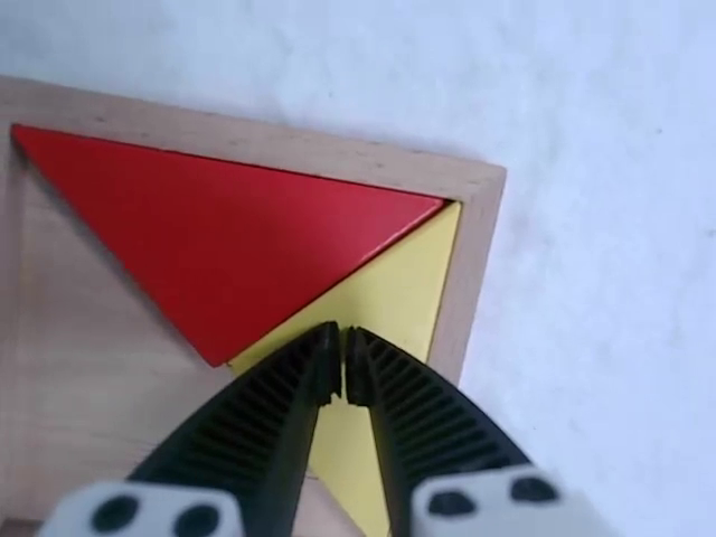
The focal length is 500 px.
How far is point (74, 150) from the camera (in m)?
0.112
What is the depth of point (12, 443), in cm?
12.8
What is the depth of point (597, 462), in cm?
14.9
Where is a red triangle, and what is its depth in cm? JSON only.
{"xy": [232, 245], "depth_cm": 12.1}
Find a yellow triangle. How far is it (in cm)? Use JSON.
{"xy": [388, 297], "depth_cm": 12.9}
